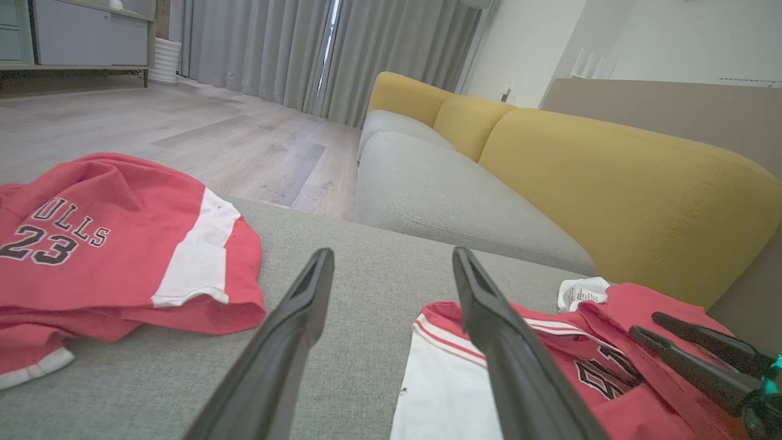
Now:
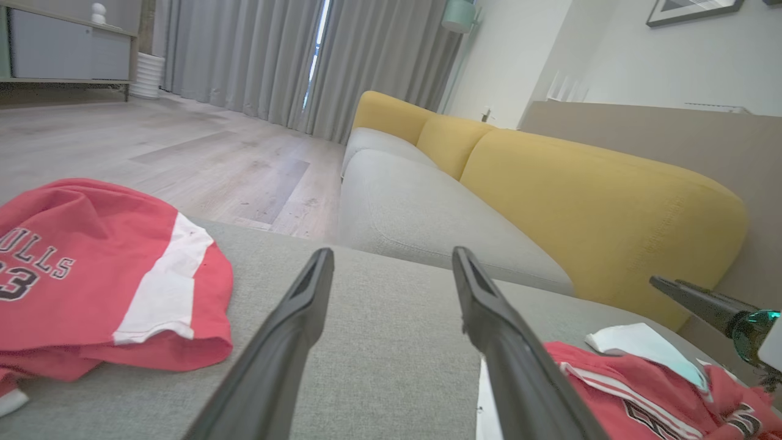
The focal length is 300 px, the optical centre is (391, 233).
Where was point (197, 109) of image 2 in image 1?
[213, 94]
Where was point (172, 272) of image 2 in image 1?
[204, 242]
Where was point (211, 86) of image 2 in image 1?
[227, 70]
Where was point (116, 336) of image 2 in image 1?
[154, 299]
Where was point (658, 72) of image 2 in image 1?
[692, 46]
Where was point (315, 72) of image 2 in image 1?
[330, 53]
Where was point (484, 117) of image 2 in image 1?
[503, 97]
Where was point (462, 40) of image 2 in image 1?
[481, 16]
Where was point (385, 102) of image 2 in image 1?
[401, 83]
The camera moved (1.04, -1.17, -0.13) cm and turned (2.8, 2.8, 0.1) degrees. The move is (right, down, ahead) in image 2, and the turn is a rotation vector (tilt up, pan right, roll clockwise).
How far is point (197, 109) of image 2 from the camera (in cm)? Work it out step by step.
Match in image 1: (213, 94)
Lens distortion: small
With the camera's turn undone = (213, 94) rotated by (-2.8, -2.8, -0.1) degrees = (196, 108)
Parallax in x = 196 - 197 = -1 px, too small to triangulate
Depth by eye ≈ 271.0 cm
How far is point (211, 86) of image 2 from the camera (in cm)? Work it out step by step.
Match in image 1: (227, 70)
Lens distortion: small
With the camera's turn undone = (227, 70) rotated by (-2.8, -2.8, -0.1) degrees = (212, 85)
Parallax in x = 212 - 211 = 1 px, too small to triangulate
Depth by eye ≈ 311.8 cm
